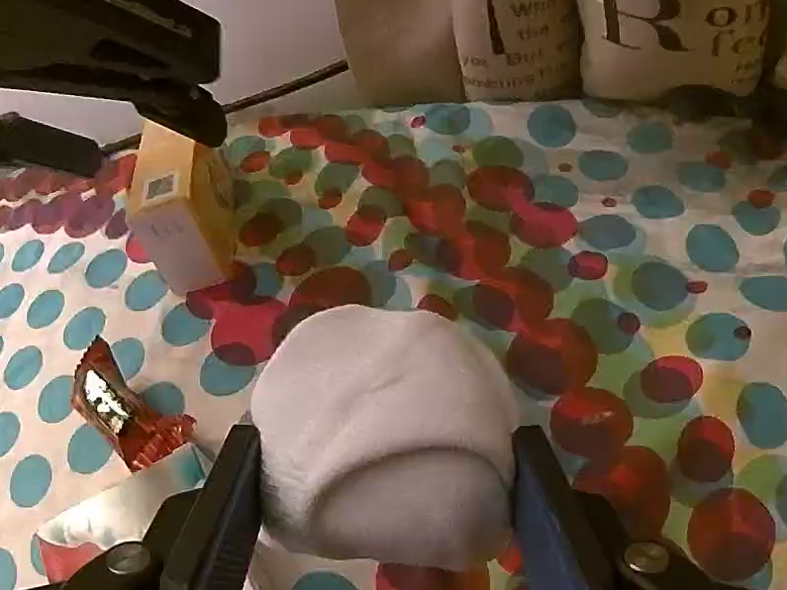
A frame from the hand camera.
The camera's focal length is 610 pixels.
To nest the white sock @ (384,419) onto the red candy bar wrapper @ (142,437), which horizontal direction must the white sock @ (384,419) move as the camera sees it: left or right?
left
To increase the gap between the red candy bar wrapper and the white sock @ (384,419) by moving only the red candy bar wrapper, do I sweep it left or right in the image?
left
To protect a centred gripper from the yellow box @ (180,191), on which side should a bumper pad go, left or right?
left
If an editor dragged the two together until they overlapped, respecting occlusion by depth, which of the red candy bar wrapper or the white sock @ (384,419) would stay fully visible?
the white sock
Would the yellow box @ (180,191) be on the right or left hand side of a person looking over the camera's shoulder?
left
